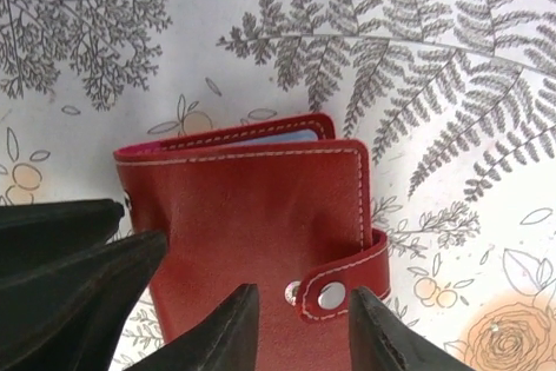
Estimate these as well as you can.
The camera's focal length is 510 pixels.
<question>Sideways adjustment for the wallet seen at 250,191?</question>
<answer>1.6 centimetres to the left</answer>
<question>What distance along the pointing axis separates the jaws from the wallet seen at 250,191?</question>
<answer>3.1 centimetres</answer>
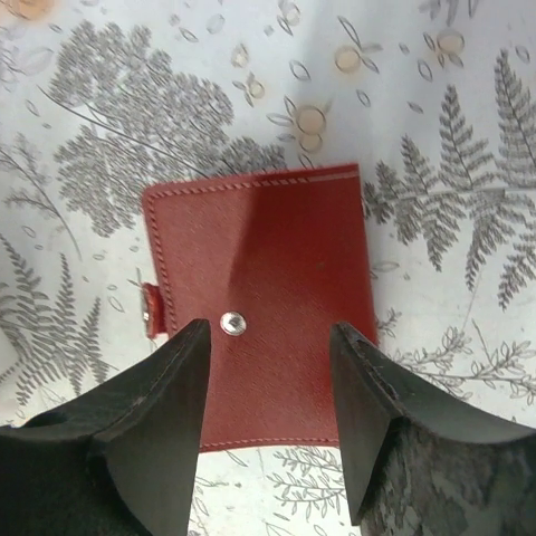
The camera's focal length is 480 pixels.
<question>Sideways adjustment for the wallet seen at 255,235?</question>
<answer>0.5 centimetres to the left</answer>
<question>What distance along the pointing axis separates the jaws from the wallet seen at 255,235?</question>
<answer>3.0 centimetres</answer>
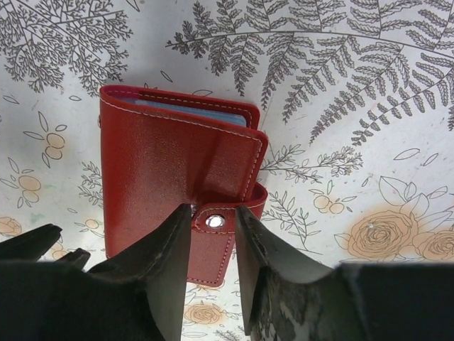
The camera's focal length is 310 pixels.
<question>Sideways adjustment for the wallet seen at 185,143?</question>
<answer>1.2 centimetres to the left</answer>
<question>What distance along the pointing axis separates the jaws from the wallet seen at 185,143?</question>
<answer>1.6 centimetres</answer>
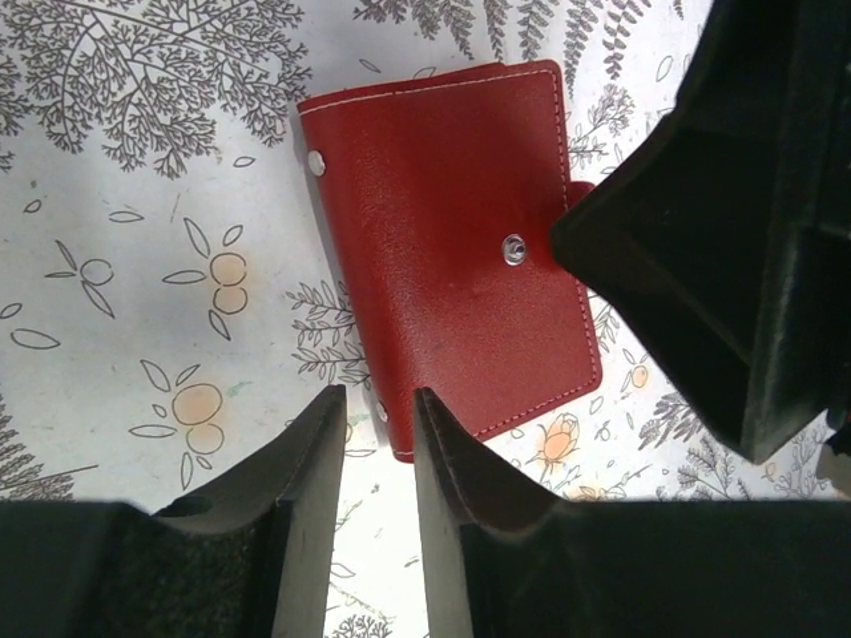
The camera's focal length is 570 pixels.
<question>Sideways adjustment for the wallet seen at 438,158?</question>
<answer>1.6 centimetres to the right</answer>
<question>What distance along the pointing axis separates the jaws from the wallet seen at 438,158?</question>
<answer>5.3 centimetres</answer>
